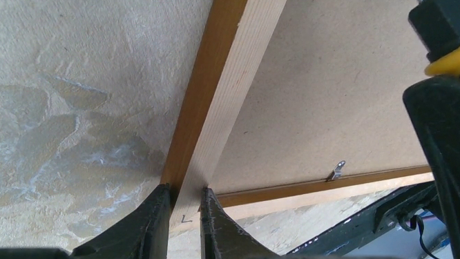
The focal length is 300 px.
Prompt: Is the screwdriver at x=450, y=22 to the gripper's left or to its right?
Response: Right

